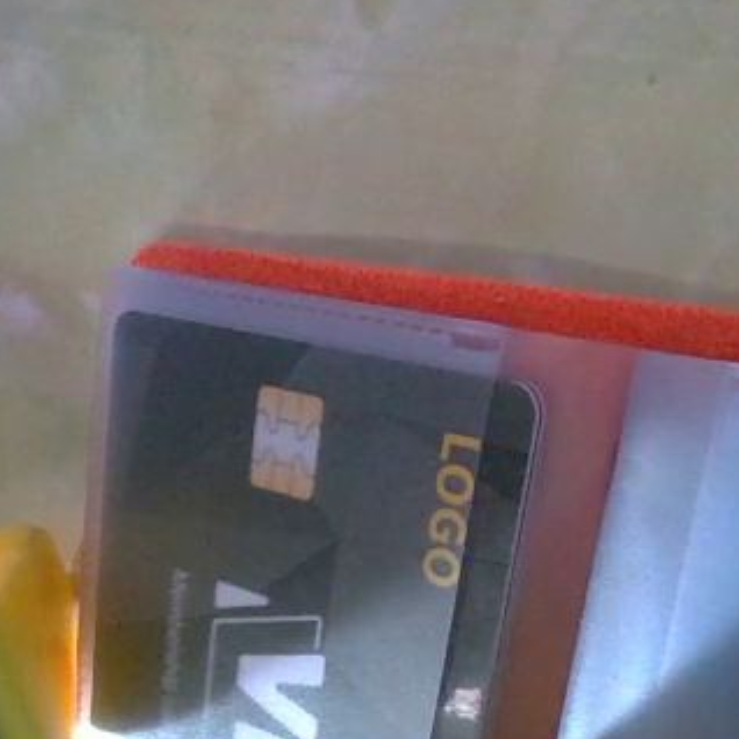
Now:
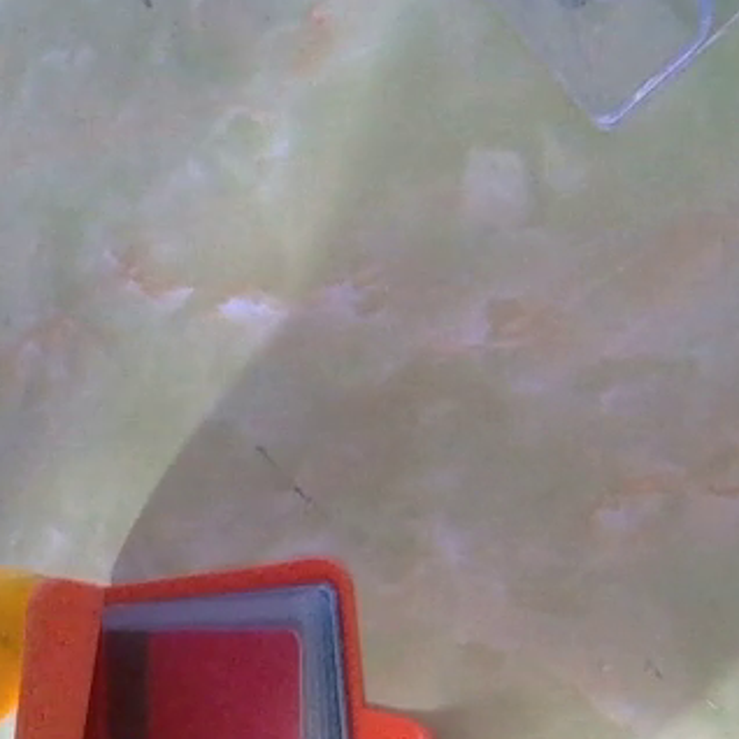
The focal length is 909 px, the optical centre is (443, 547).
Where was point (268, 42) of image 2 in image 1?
out of view
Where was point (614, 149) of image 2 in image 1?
out of view
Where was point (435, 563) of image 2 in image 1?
out of view
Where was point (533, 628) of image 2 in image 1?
out of view
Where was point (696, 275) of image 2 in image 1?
out of view
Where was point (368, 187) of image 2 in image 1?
out of view
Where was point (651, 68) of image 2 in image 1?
out of view
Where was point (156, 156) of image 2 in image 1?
out of view
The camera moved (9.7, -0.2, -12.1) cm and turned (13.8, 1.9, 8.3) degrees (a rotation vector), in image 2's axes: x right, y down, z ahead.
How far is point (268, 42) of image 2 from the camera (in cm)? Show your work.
Match in image 1: out of view, so can't triangulate
Estimated depth: about 19.1 cm
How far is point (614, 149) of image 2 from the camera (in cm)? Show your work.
Match in image 1: out of view, so can't triangulate
Estimated depth: about 15.7 cm
